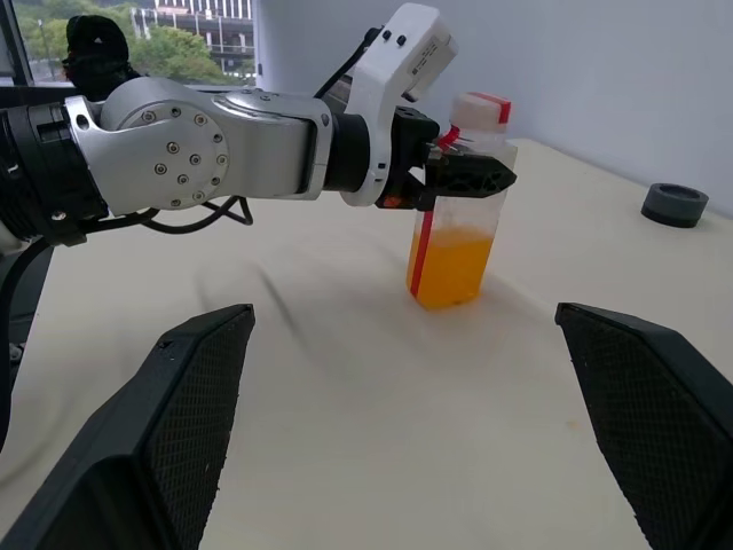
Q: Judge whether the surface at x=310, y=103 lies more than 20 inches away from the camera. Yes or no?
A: no
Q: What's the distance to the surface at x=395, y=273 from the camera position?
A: 15.8 inches
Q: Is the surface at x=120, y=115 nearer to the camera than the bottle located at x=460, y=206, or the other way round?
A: the surface at x=120, y=115
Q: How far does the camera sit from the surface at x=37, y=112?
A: 8.1 inches
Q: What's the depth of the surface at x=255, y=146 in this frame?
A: 9.3 inches
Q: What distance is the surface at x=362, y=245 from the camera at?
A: 17.3 inches
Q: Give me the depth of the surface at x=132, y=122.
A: 8.0 inches
